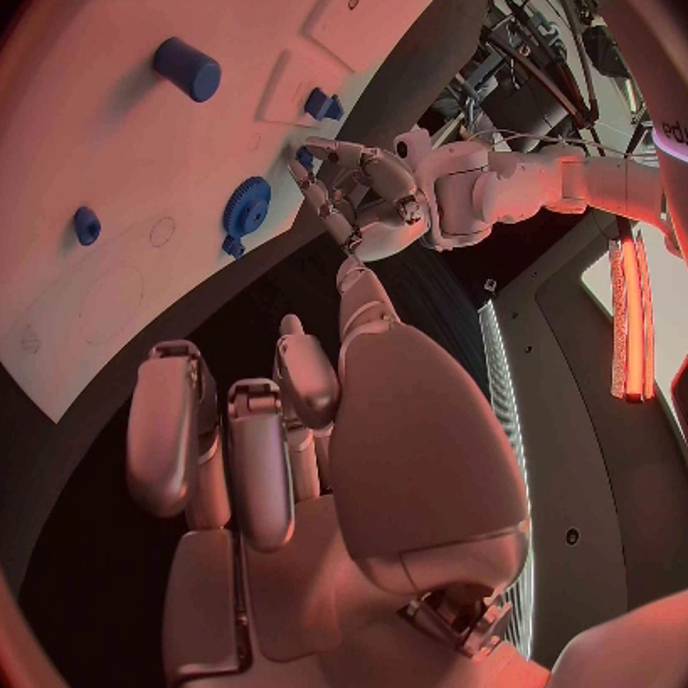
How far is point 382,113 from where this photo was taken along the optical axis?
0.34 m

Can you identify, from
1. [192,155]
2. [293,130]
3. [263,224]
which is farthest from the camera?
[263,224]

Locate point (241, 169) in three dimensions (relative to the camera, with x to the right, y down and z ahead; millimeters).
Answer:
(-98, -134, 182)

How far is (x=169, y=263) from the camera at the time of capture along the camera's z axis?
17.3 cm

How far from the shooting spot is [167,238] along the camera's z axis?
153mm

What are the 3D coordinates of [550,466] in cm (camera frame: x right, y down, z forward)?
(139.4, 64.9, 104.3)

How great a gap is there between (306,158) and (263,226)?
0.332 feet

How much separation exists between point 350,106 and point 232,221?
20.0 cm

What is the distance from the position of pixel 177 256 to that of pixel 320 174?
25.3 cm

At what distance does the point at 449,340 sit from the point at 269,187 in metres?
1.68

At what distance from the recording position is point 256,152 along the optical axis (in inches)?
7.23

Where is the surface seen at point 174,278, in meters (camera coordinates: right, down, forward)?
(-0.172, -0.055, 0.191)

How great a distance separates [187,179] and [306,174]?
0.13m

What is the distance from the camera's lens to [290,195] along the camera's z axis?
11.91 inches

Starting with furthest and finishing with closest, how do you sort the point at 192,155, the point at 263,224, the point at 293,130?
1. the point at 263,224
2. the point at 293,130
3. the point at 192,155

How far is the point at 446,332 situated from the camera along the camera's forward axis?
166.0 centimetres

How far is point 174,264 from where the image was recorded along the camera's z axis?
0.592 feet

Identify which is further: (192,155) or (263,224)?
(263,224)

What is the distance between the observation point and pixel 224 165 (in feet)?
0.53

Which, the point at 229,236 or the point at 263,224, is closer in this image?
the point at 229,236

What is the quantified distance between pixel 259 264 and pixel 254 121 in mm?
244

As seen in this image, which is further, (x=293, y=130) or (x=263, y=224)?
(x=263, y=224)

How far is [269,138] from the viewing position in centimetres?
18.4
